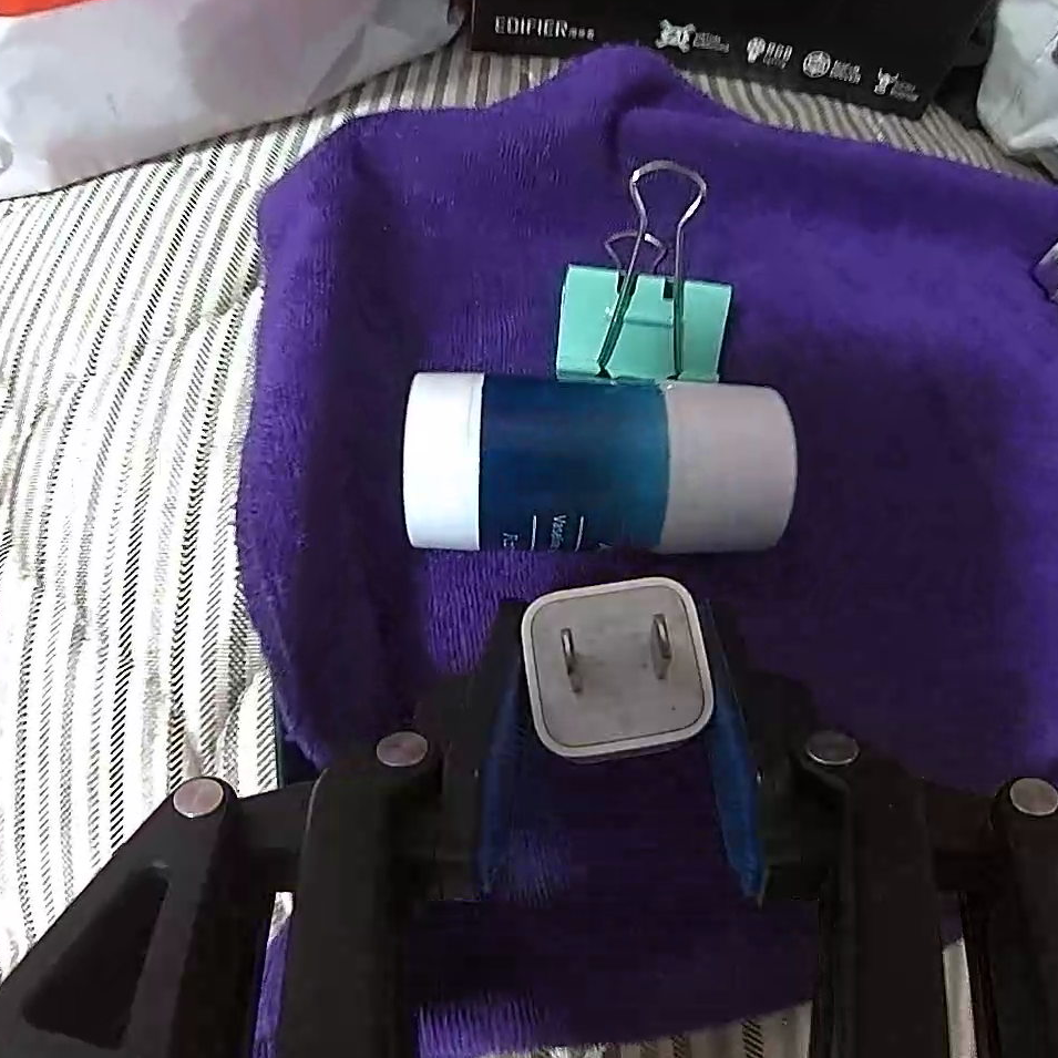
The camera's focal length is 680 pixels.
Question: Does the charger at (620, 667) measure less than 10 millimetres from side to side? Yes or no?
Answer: no

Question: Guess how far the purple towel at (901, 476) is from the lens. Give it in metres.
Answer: about 0.172 metres

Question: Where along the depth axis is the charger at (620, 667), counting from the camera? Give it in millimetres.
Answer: about 98 millimetres

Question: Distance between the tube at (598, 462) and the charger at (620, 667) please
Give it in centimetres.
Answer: about 3.9 centimetres

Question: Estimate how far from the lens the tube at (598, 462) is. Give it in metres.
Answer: about 0.123 metres

